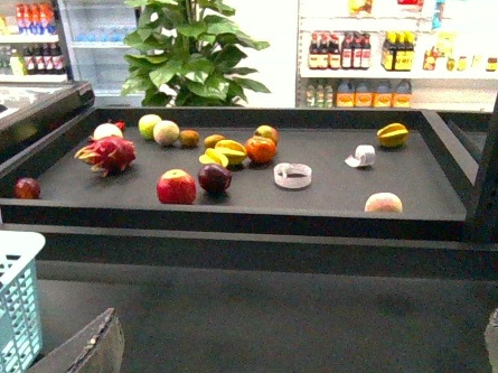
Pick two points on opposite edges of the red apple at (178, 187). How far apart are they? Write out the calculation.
Actual size ≈ 8.8 cm
Edges: (157, 187), (195, 187)
Size in pixels = 195 - 157 = 38 px
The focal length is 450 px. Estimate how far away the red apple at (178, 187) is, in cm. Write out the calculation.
Depth = focal length × actual size / size in pixels = 450 × 8.8 / 38 = 104.2 cm
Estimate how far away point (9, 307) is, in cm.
56.3
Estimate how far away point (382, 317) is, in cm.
72.3
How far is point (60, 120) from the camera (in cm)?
139.7
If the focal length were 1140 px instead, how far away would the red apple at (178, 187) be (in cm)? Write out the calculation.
Depth = focal length × actual size / size in pixels = 1140 × 8.8 / 38 = 264.0 cm
